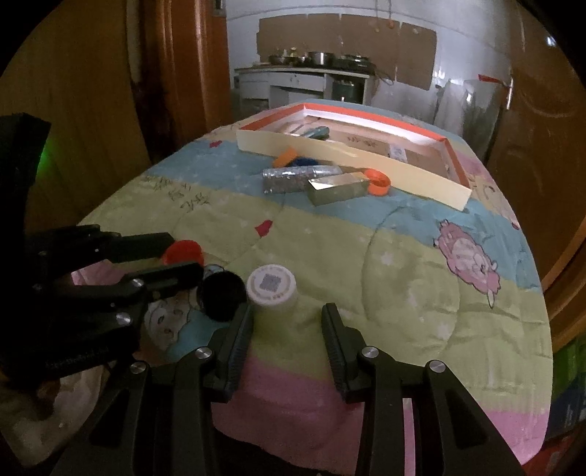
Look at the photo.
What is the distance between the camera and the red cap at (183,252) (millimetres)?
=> about 140 mm
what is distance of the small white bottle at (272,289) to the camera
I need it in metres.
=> about 0.125 m
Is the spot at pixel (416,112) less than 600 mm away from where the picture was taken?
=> no
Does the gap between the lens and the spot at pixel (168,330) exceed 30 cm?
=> no
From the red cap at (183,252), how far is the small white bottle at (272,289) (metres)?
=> about 0.066 m
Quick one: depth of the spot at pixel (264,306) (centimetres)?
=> about 12.0 cm
